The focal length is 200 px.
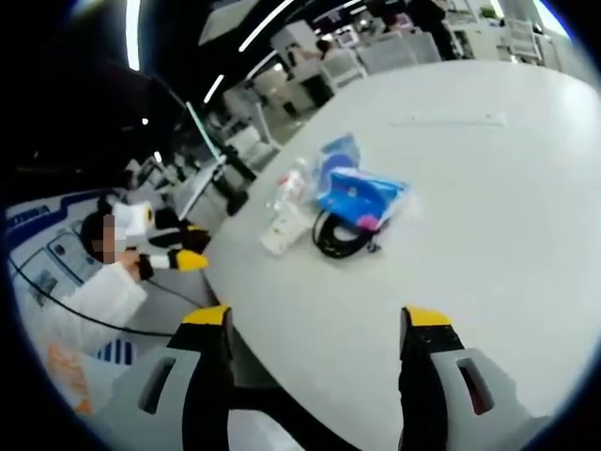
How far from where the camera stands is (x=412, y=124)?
0.39 m

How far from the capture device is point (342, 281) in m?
0.26

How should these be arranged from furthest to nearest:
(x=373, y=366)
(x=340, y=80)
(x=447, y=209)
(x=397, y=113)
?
(x=340, y=80)
(x=397, y=113)
(x=447, y=209)
(x=373, y=366)

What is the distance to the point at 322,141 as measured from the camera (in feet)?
1.91

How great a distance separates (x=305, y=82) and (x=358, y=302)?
347.4 cm

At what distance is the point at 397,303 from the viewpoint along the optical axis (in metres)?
0.20

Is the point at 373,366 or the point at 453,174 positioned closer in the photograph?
the point at 373,366

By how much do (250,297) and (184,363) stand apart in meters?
0.32

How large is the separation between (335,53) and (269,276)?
107.34 inches

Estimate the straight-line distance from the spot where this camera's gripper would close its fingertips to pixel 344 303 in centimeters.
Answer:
13.0

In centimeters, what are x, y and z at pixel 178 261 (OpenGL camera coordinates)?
(-19.0, -6.1, -23.4)

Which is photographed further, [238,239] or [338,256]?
[238,239]

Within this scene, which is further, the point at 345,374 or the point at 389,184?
the point at 389,184

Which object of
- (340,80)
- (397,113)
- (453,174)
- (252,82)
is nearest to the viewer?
(453,174)

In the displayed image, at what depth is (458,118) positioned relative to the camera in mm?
309

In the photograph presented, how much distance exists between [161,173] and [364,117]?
390.0 centimetres

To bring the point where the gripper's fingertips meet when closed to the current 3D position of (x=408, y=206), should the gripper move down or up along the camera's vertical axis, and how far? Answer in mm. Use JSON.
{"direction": "up", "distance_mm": 75}

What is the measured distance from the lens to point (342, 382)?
0.562ft

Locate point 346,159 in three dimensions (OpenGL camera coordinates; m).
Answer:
(0.077, 0.132, -0.421)

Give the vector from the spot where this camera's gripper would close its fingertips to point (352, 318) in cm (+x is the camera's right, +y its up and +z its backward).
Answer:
(3.9, -6.8, -9.4)

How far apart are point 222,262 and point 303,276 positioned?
28.8 cm

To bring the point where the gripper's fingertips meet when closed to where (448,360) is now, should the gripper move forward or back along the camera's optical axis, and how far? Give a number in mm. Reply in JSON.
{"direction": "back", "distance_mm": 81}

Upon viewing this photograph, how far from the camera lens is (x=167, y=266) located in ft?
0.75

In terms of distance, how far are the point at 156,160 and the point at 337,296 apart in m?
4.25

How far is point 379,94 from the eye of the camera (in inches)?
23.66

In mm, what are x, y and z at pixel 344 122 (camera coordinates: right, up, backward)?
(104, 314, -590)

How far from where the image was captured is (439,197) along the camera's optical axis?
249mm
